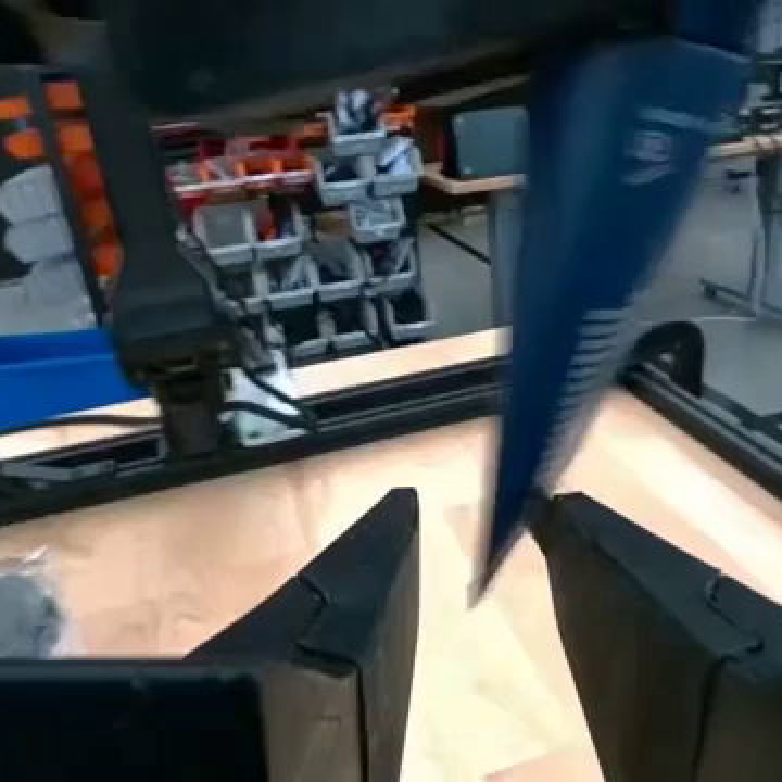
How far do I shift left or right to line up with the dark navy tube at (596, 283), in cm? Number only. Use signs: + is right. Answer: 1.4
